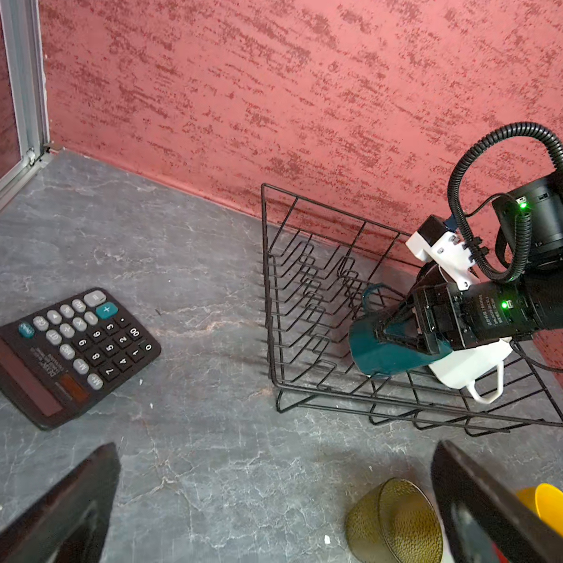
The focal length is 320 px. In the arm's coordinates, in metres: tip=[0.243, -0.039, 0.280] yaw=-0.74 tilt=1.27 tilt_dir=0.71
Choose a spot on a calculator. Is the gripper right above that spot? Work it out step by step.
Calculator: pixel (61, 351)
Where the gripper would land: below the picture
Offset right in the picture ≈ -0.133 m
Offset up in the picture ≈ 0.153 m
Picture right, in the arm's axes = (cos(yaw), sin(yaw)) = (cos(-0.74), sin(-0.74)) = (0.738, -0.674)
Picture up, in the arm's axes = (-sin(yaw), cos(yaw)) = (0.674, 0.738)
Move = offset right × picture right + offset up × picture up = -0.133 × (0.738, -0.674) + 0.153 × (0.674, 0.738) = (0.005, 0.203) m
Target = tip + move = (0.243, -0.039) + (0.005, 0.203) = (0.248, 0.164) m
Distance to move = √(0.005² + 0.203²) = 0.203 m
Lined up (within 0.02 m)? 0.203 ≥ 0.02, so no
